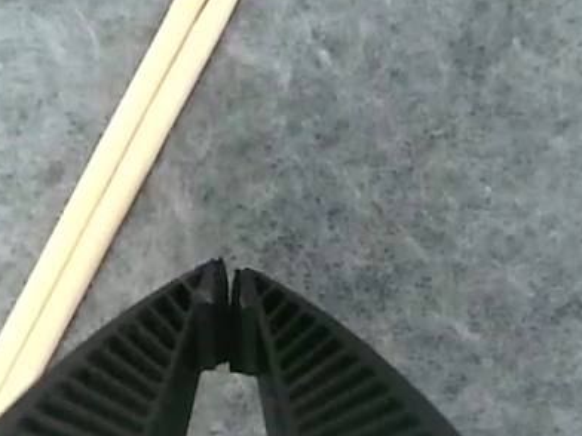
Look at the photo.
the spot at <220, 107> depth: 13.5 cm
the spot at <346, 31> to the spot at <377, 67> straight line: 1.0 cm
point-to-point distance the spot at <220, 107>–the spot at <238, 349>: 4.8 cm
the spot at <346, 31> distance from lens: 13.4 cm
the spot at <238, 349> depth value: 12.1 cm
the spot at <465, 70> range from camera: 13.4 cm
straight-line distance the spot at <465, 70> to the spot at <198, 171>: 5.7 cm
